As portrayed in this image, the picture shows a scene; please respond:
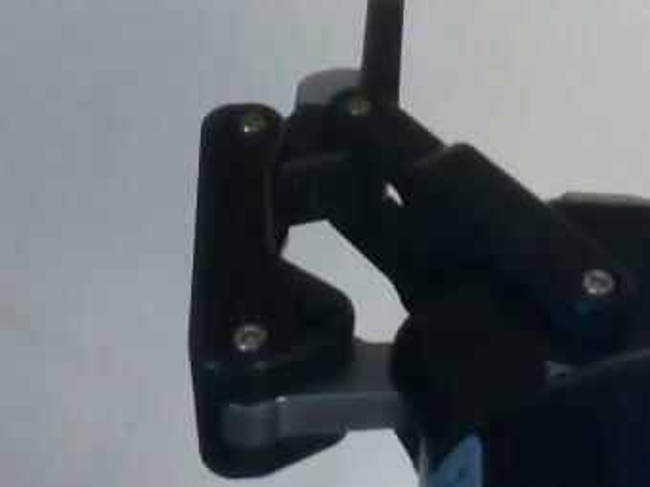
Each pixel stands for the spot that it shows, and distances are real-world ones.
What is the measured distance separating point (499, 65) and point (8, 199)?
269 mm

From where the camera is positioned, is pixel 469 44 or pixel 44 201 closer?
pixel 469 44

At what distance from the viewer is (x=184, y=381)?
2.294ft

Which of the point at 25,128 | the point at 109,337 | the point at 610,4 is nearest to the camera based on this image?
the point at 610,4

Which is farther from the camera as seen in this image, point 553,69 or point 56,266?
point 56,266

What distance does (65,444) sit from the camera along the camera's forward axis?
74.4cm

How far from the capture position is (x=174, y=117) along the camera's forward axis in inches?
23.00

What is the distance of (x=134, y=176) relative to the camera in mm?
610

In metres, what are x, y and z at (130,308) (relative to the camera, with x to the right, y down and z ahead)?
(-0.108, 0.036, 0.667)

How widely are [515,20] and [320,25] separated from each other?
91 millimetres

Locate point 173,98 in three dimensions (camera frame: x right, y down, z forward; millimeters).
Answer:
(-74, -71, 578)

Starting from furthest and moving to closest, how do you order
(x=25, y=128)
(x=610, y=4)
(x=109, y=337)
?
(x=109, y=337) → (x=25, y=128) → (x=610, y=4)

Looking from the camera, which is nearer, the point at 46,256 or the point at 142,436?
the point at 46,256

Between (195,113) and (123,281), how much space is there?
12.2cm

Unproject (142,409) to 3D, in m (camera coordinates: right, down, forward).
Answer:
(-0.109, 0.099, 0.718)

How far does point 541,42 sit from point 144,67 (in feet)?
0.628

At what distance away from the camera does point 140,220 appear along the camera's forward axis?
628 mm

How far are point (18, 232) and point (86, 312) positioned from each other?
6.2 centimetres

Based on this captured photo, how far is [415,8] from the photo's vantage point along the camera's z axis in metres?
0.530

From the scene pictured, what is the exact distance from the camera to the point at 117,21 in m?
0.556

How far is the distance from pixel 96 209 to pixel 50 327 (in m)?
0.094

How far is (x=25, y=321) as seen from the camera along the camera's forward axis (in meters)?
0.683

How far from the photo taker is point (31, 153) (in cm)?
60.9
